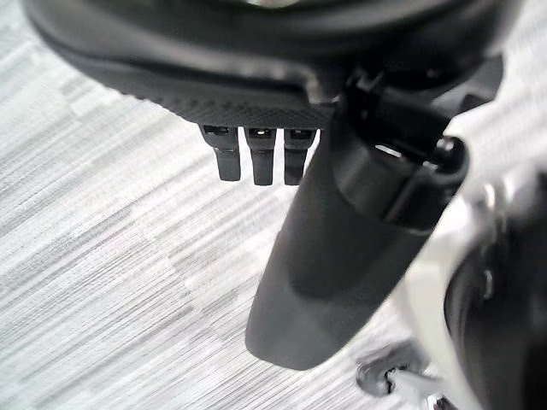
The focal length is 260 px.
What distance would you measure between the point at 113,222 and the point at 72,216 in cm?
7.9

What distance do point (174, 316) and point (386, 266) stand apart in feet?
1.938

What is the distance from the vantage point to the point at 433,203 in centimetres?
6.2

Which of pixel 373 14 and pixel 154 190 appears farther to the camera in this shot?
pixel 154 190

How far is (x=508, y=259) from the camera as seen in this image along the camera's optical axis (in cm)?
21.4

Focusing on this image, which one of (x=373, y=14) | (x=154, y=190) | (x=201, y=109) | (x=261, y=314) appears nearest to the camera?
(x=373, y=14)

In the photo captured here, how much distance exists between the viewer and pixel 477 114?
1.842ft

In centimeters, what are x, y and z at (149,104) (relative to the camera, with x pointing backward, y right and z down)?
(-51.4, -27.1, -21.9)

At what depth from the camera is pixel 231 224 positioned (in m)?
0.553

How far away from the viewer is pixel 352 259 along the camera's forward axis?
0.241ft

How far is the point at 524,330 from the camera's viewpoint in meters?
0.187

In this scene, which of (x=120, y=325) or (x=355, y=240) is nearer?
(x=355, y=240)

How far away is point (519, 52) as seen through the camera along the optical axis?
55.5 cm

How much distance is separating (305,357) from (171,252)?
506 mm

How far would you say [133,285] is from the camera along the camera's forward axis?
549 millimetres

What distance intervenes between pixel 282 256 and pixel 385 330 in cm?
62.6

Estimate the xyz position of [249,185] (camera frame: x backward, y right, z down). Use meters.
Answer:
(-0.554, -0.077, -0.063)

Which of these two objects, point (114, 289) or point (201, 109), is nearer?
point (201, 109)

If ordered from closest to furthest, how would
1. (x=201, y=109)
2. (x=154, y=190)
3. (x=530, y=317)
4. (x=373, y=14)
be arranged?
1. (x=373, y=14)
2. (x=201, y=109)
3. (x=530, y=317)
4. (x=154, y=190)

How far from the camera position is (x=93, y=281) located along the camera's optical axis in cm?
54.2

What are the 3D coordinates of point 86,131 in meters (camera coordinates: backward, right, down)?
(-0.505, -0.388, -0.164)

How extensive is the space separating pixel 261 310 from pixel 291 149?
7.8 centimetres
